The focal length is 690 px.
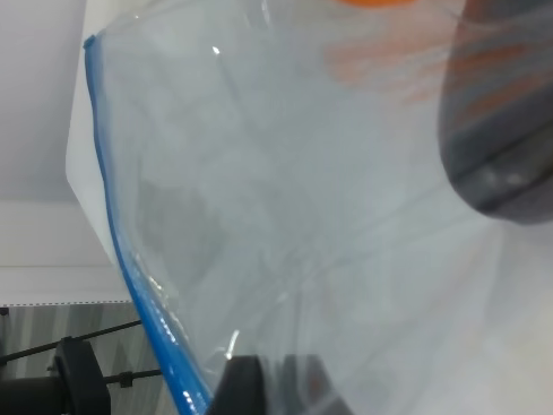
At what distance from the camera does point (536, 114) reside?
0.27 meters

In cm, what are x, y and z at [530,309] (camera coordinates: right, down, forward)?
(9.5, 3.8, 26.3)

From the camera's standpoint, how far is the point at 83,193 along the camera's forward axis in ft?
2.76

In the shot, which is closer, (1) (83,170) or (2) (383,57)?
(2) (383,57)

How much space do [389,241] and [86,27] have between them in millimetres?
653

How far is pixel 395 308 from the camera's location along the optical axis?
32.1 centimetres

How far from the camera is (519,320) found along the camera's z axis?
0.875ft

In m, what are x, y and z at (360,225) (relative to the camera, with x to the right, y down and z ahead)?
(0.042, 0.009, 0.349)

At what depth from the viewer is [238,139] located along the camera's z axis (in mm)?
462

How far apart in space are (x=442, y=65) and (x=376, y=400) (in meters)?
0.16

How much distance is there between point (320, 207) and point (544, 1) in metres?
0.15

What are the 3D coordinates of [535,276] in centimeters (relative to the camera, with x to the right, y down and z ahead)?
(9.7, 2.6, 26.3)

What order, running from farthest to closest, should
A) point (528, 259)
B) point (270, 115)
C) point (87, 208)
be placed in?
point (87, 208), point (270, 115), point (528, 259)

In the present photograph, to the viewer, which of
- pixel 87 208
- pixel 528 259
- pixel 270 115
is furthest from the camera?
pixel 87 208

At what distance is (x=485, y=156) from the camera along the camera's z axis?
0.909ft

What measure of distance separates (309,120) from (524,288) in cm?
16.7

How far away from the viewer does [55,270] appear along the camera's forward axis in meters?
1.73

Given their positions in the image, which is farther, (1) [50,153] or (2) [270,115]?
(1) [50,153]

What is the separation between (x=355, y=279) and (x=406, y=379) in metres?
0.06

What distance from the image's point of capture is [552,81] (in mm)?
264

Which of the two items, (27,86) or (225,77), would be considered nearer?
(225,77)

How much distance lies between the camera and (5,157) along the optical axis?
40.17 inches

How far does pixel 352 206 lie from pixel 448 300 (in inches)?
3.11
